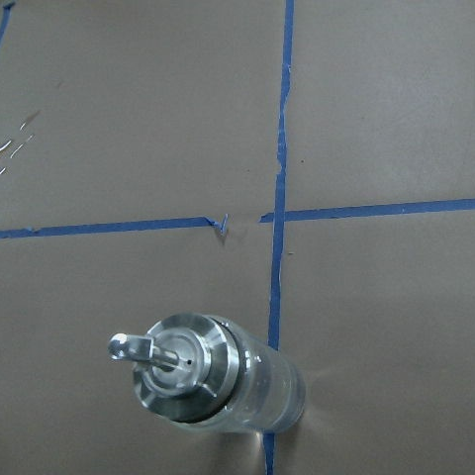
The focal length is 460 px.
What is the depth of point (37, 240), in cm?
47.2
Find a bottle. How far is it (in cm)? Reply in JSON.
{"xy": [217, 387], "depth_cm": 21.9}
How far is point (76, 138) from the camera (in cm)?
51.5
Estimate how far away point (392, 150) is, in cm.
43.3
